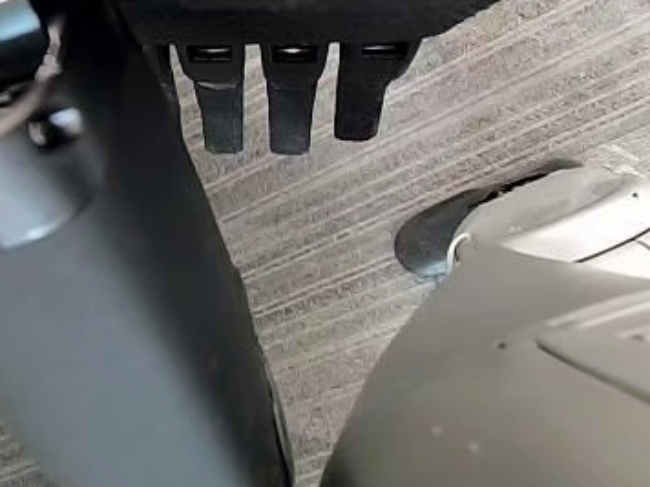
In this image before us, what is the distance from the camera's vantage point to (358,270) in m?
0.653

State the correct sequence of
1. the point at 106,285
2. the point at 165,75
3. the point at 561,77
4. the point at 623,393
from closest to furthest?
the point at 106,285 → the point at 623,393 → the point at 165,75 → the point at 561,77

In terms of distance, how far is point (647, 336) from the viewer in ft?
0.321

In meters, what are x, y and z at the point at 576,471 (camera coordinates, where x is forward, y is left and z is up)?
(0.078, -0.032, -0.029)

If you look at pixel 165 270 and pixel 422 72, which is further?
pixel 422 72

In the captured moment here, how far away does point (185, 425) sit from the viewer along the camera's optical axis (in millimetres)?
72

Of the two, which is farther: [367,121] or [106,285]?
[367,121]

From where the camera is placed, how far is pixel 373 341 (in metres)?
0.655

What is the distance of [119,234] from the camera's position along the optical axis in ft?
0.185

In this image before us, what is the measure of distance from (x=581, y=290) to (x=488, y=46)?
557 millimetres

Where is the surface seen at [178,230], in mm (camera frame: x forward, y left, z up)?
(66, 18, 1)

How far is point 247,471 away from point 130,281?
3.8cm

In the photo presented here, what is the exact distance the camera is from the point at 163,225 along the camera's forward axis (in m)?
0.063

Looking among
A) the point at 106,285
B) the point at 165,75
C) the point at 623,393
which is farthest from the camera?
the point at 165,75

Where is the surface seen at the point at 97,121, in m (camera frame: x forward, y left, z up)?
(0.053, 0.023, 0.012)

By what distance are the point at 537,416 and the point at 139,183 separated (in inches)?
2.63

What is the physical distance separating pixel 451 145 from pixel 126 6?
1.913 ft

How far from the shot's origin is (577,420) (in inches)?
3.35

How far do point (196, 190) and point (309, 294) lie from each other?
595 millimetres

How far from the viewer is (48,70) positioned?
0.049 metres

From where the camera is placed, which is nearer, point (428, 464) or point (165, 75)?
point (428, 464)

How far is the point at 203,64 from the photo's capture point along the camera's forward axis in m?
0.123
